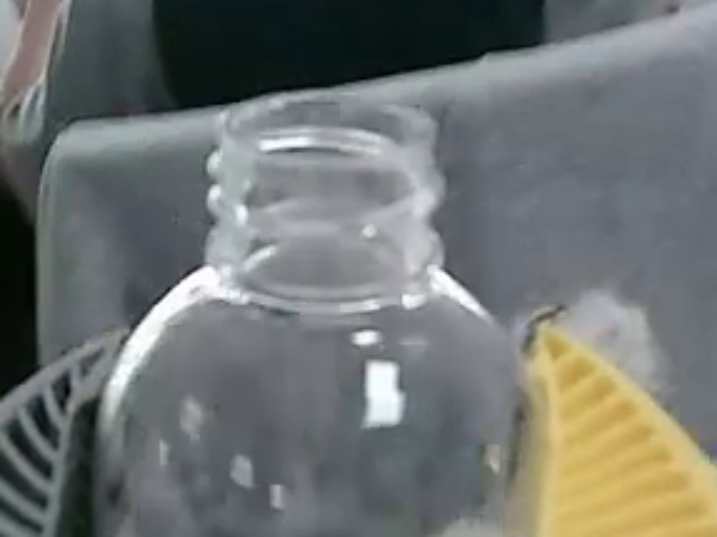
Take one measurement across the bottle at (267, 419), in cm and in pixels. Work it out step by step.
Physical size ≈ 3.8 cm
Endpoints: (101, 417), (518, 424)
Apparent size = √((518 - 101)² + (424 - 417)²) = 417 px
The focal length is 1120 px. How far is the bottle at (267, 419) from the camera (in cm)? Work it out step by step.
Depth = focal length · physical size / apparent size = 1120 · 3.8 / 417 = 10.2 cm
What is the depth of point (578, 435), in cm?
10.0
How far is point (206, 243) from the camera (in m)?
0.525
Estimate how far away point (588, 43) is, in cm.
50.2
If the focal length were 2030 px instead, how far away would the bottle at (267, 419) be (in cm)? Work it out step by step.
Depth = focal length · physical size / apparent size = 2030 · 3.8 / 417 = 18.5 cm
